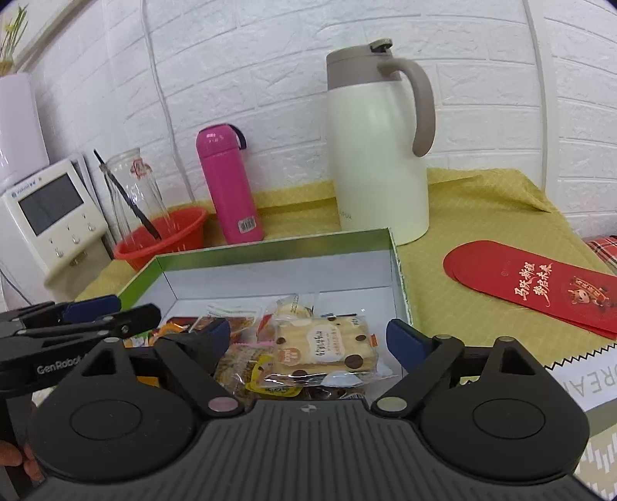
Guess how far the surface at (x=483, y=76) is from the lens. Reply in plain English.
The z-distance from the camera to the surface at (x=483, y=76) is 33.0 cm.
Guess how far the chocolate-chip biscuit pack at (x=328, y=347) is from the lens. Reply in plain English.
The z-distance from the camera to the chocolate-chip biscuit pack at (x=328, y=347) is 18.2 cm.
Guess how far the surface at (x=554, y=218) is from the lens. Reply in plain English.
The z-distance from the camera to the surface at (x=554, y=218) is 32.8 cm.
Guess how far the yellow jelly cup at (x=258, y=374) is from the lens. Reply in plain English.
The z-distance from the camera to the yellow jelly cup at (x=258, y=374) is 16.4 cm.
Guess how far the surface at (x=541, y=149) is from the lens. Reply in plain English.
The z-distance from the camera to the surface at (x=541, y=149) is 36.0 cm.
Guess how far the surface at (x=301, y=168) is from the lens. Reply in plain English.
The z-distance from the camera to the surface at (x=301, y=168) is 47.1 cm.
